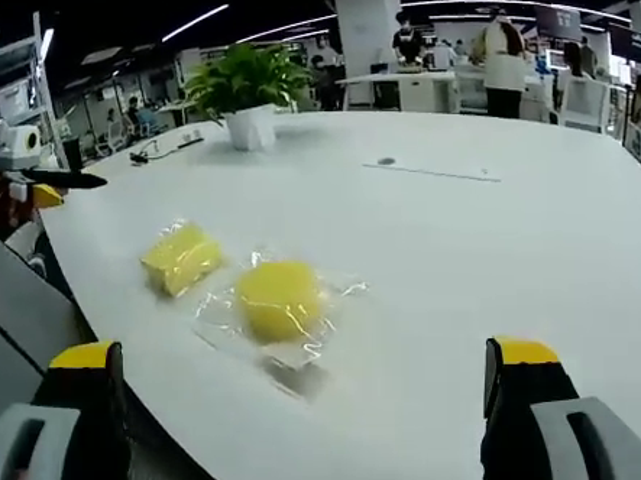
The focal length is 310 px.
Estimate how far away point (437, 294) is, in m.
0.278
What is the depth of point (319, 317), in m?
0.271
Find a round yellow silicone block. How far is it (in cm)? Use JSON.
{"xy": [278, 295], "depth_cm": 26.1}
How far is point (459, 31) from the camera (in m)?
5.141
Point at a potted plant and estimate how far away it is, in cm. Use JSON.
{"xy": [239, 87], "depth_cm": 77.2}
